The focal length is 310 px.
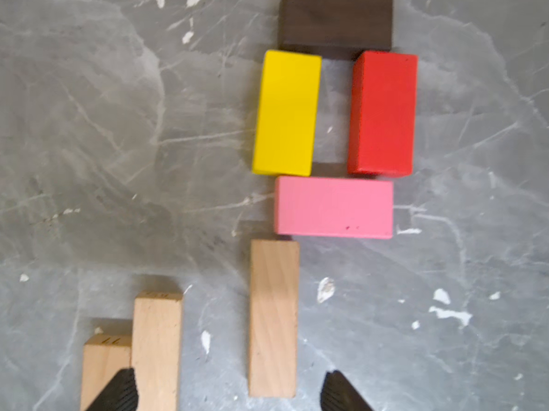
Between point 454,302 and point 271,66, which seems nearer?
point 271,66

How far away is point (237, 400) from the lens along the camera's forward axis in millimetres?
170

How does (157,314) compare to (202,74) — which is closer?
(157,314)

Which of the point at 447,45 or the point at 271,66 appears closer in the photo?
the point at 271,66

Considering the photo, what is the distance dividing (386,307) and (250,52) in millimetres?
157

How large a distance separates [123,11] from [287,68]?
0.099 meters

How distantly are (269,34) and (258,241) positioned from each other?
0.369 ft

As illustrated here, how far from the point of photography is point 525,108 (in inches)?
8.20

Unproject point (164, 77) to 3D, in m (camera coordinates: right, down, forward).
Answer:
(-0.064, -0.069, 0.171)

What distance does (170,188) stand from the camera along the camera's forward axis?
16.9cm

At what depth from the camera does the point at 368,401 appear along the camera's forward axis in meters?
0.183

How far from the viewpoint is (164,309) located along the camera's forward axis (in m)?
0.152

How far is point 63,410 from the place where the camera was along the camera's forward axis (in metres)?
0.152

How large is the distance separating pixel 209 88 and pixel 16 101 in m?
0.110

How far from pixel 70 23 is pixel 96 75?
0.105 ft

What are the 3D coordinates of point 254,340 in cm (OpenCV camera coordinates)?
(-1.1, 6.6, 16.0)

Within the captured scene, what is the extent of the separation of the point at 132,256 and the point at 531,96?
24.6 cm

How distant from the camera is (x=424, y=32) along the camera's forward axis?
20.1 cm

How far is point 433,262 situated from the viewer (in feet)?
0.636

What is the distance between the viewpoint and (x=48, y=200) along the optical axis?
15.6 cm

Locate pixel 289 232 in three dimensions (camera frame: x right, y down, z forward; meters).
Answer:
(0.007, 0.013, 0.166)
